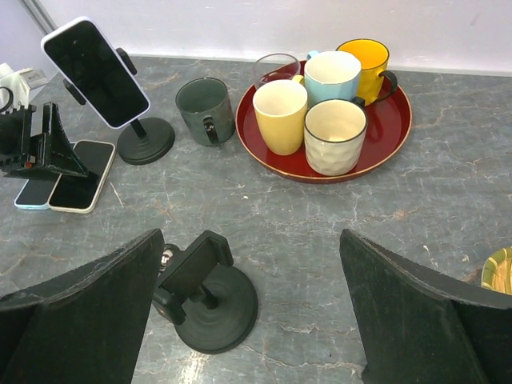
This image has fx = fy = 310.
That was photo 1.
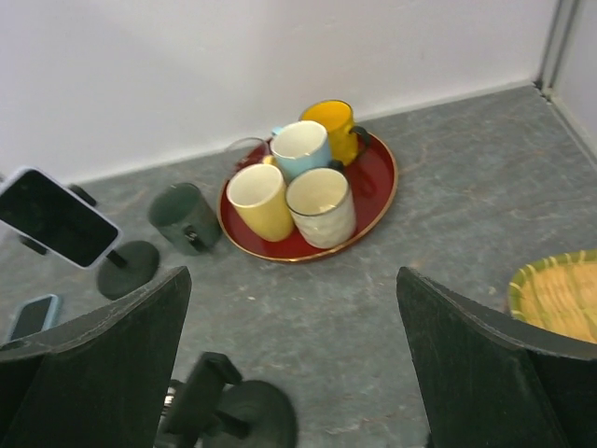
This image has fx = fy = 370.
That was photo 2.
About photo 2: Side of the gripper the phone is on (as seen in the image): left
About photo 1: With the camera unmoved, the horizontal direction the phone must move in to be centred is right.
